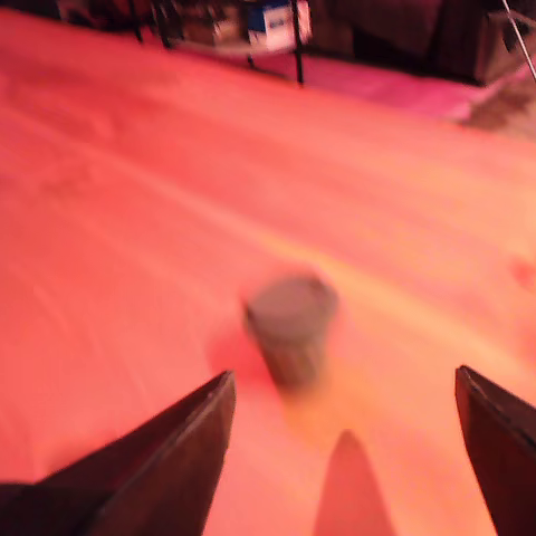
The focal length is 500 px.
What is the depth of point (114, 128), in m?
0.39
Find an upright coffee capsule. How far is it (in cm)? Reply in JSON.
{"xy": [290, 327], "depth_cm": 16.7}
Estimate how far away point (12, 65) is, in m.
0.53
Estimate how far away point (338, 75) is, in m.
2.67
